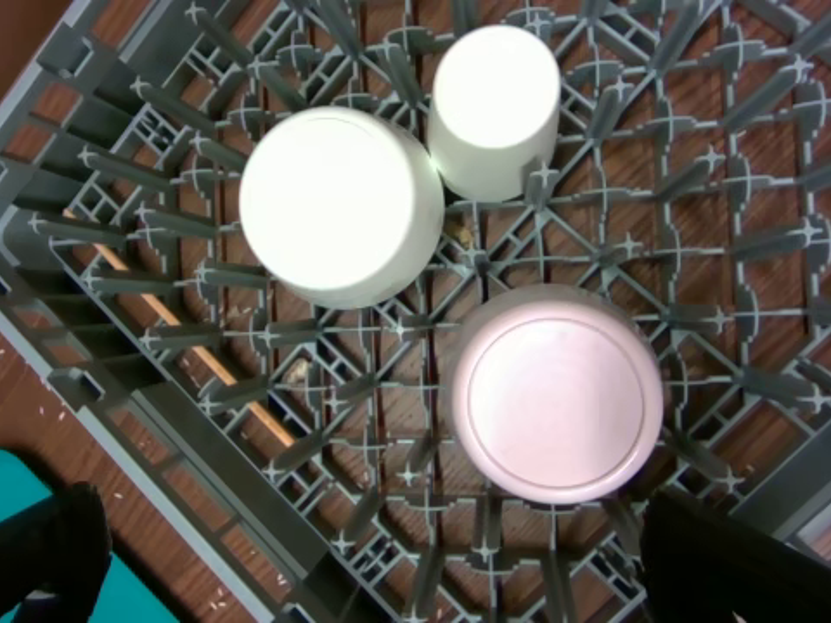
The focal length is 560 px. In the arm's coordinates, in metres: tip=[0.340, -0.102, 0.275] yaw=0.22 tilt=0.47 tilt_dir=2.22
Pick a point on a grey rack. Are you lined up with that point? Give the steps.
Grey rack: at (14, 269)
Where the gripper would land: (452, 376)
Offset right in the image ~ -0.301 m
Offset up in the image ~ 0.060 m
Image right, in the arm's axes = (cos(yaw), sin(yaw)) = (cos(0.22), sin(0.22)) = (0.976, 0.218)
Image up, in the arm's axes = (-sin(yaw), cos(yaw)) = (-0.218, 0.976)
Move = offset right * image right + offset up * image up = -0.301 * (0.976, 0.218) + 0.060 * (-0.218, 0.976) = (-0.307, -0.007) m
New position = tip + move = (0.340, -0.102) + (-0.307, -0.007) = (0.033, -0.109) m
Distance to move = sqrt((-0.307)**2 + (-0.007)**2) = 0.307 m
Lined up (within 0.02 m)? 0.307 >= 0.02, so no
